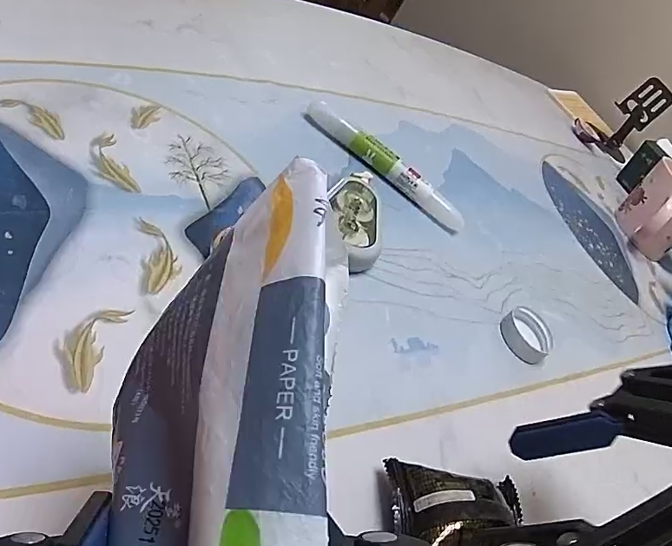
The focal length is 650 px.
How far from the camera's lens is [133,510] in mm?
113

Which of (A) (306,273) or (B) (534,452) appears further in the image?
(B) (534,452)

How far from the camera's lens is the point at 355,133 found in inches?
18.92

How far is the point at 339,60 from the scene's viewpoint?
600 mm

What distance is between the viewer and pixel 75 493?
0.735ft

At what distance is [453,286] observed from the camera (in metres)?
0.44

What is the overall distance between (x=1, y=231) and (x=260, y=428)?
0.792 feet

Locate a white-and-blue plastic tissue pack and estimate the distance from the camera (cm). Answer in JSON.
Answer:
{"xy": [244, 417], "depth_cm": 10.3}

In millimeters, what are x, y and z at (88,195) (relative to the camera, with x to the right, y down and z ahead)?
(-130, -43, 329)

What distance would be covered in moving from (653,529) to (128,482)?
189 mm

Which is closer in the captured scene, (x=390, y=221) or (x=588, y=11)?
(x=390, y=221)

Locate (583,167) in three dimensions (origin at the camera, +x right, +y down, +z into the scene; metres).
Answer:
(0.315, -0.137, 0.774)

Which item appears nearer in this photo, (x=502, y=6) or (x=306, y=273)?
(x=306, y=273)

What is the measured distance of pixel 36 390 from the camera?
9.56 inches

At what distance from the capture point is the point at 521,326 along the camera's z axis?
17.76 inches

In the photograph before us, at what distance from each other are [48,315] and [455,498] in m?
0.20

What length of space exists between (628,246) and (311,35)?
1.336 feet

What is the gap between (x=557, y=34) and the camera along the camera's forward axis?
41.42 inches
